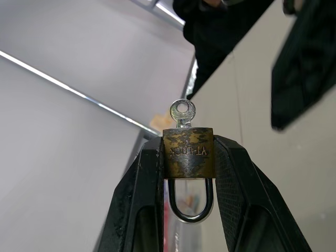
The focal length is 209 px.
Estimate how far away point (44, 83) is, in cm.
90.6
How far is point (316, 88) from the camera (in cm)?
8.1
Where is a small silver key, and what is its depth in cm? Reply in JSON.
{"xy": [181, 113], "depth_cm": 10.9}
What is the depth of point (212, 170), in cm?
9.1
